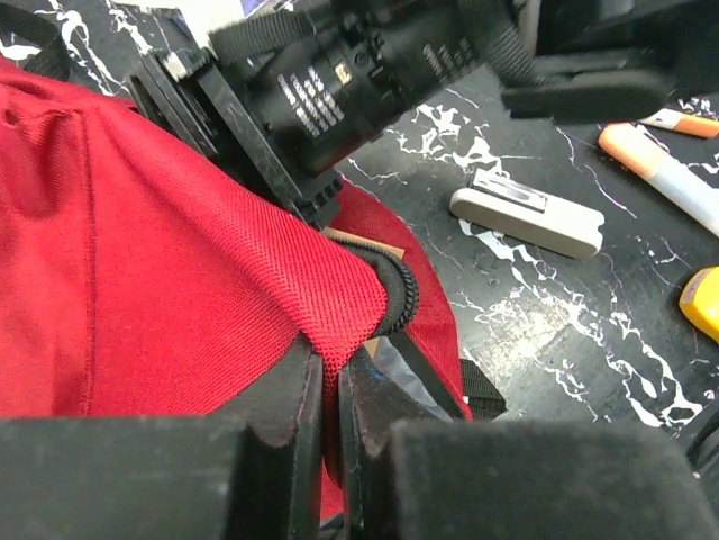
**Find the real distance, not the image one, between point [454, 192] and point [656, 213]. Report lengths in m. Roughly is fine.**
0.15 meters.

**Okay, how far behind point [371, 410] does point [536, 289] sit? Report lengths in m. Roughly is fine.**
0.27 meters.

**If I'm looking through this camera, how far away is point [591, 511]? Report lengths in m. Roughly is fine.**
0.03 meters.

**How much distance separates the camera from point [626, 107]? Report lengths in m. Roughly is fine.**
0.16 meters.

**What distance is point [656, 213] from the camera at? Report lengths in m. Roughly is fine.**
0.36 meters.

